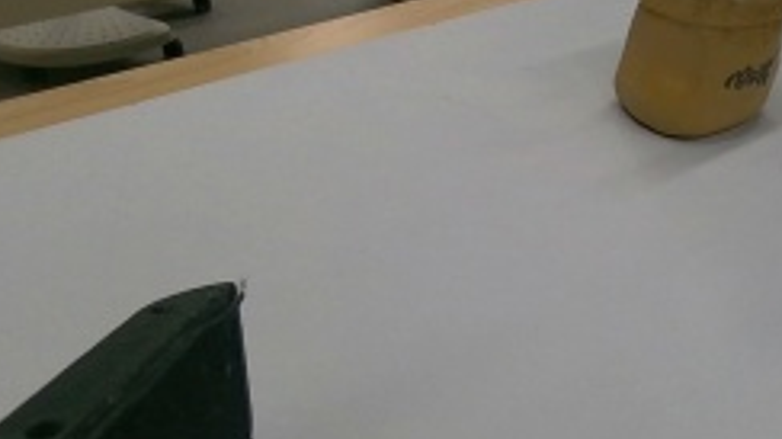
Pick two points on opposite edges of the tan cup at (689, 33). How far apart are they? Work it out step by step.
Physical size ≈ 7.2 cm
Edges: (637, 19), (776, 57)
Size in the image = √((776 − 637)² + (57 − 19)²) = 144 px
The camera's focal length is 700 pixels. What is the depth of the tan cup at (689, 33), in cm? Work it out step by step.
Distance = focal length × physical size / size in the image = 700 × 7.2 / 144 = 35.0 cm
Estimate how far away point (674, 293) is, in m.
0.278
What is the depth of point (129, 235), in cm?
30.6
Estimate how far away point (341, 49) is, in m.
0.451
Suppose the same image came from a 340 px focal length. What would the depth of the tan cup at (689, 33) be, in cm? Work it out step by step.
Distance = focal length × physical size / size in the image = 340 × 7.2 / 144 = 17.0 cm
